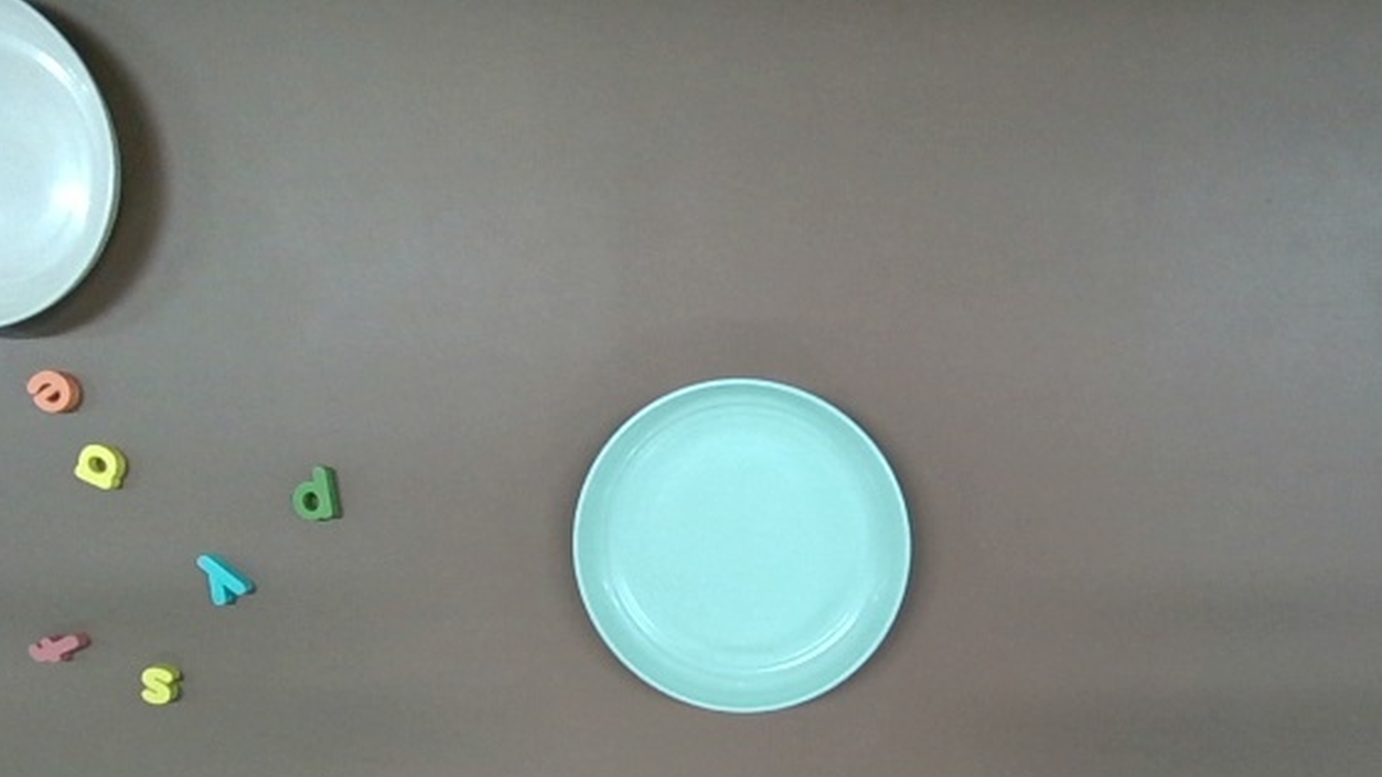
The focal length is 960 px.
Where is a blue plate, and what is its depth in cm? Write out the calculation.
Location: (741, 515)
Edge pixels: (574, 545), (908, 545)
Size in pixels = 908 - 574 = 334 px
Actual size ≈ 19.7 cm
Depth = focal length * actual size / size in pixels = 960 * 19.7 / 334 = 56.6 cm
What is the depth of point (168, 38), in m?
0.554
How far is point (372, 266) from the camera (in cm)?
56.7
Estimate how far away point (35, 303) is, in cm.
55.7
